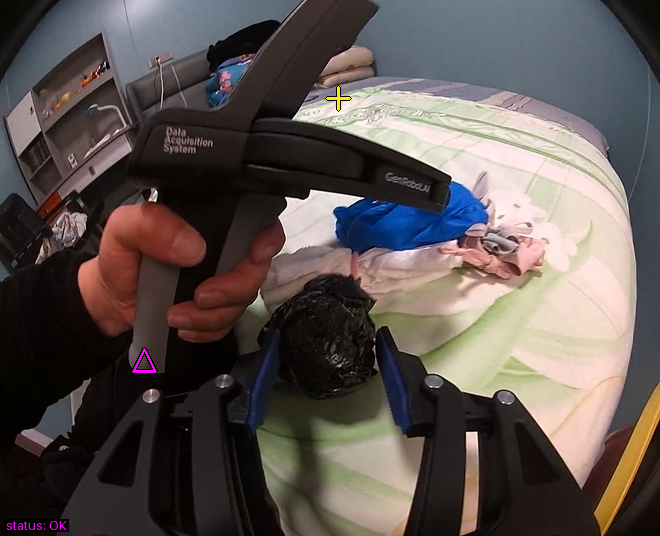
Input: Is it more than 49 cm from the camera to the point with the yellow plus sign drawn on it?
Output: yes
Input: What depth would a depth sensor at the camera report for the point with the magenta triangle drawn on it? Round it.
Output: 10 cm
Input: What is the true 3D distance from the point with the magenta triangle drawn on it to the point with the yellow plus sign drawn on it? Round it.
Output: 97 cm
